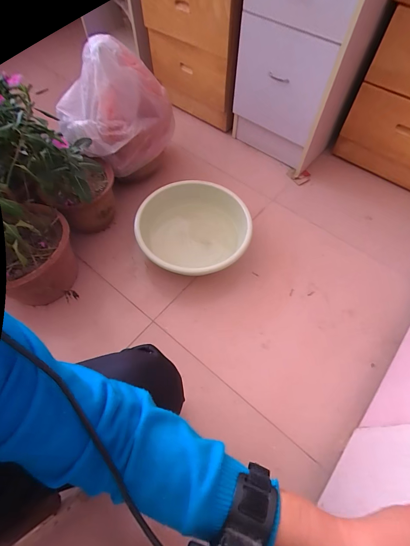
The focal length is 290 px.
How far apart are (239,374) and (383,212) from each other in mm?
816

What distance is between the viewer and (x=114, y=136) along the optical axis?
828mm

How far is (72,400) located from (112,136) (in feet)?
2.617

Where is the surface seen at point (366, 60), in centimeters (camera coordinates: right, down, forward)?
(52.8, -69.5, 94.1)

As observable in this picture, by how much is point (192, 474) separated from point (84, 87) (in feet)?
3.065

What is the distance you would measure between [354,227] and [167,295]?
71.9 centimetres

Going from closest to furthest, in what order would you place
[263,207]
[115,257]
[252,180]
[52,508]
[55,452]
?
[55,452] < [52,508] < [115,257] < [263,207] < [252,180]

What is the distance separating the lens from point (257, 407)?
0.721 metres

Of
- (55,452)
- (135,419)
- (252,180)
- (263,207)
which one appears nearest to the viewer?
(55,452)

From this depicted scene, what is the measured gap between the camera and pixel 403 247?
3.331ft

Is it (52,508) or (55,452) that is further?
(52,508)

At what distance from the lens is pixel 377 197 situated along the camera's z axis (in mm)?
1096

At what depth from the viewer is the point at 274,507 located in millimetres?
246

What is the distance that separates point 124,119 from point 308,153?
69.9cm

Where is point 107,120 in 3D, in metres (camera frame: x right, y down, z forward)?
(-0.267, -0.417, 0.786)

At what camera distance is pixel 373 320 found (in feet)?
2.778

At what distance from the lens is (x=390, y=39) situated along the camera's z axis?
0.808 metres

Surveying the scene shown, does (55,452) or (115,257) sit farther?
(115,257)

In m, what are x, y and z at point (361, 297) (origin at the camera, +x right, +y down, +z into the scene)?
(0.482, 0.077, 0.886)

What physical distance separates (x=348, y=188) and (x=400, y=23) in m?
0.494

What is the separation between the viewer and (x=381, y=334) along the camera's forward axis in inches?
32.42

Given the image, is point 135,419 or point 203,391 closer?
point 135,419

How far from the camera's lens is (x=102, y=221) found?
918mm
